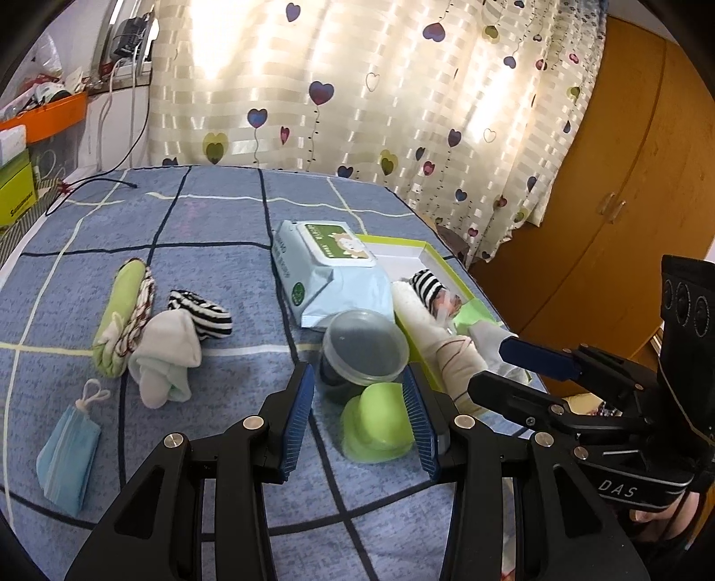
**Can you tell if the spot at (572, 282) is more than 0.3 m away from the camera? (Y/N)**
Y

